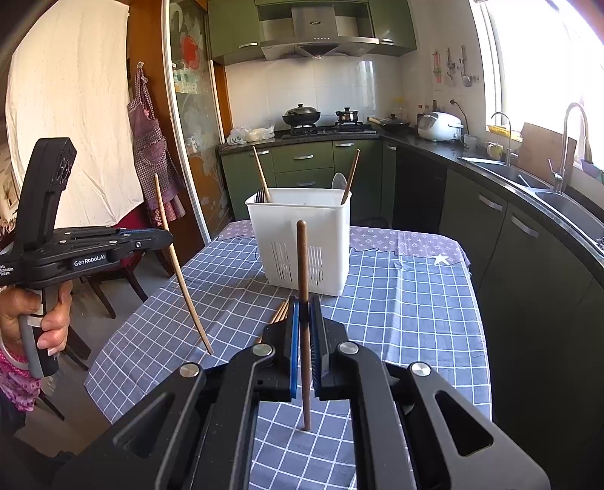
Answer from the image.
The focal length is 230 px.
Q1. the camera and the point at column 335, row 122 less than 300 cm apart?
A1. yes

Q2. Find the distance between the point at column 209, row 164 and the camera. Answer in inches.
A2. 59.3

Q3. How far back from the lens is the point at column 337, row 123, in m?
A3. 1.835

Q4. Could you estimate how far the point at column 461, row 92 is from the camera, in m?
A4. 1.070

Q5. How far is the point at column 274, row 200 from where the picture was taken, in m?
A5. 0.365

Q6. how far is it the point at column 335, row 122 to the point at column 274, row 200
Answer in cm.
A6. 201.3

